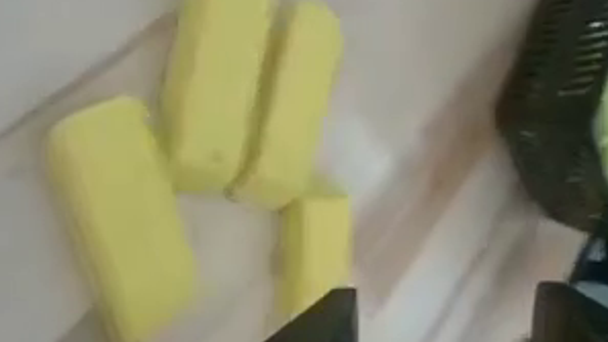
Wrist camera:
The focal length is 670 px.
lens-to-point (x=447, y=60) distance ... 10.6 inches.
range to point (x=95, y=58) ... 6.1 inches.
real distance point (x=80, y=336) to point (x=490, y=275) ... 8.5 inches.
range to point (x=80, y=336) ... 6.2 inches.
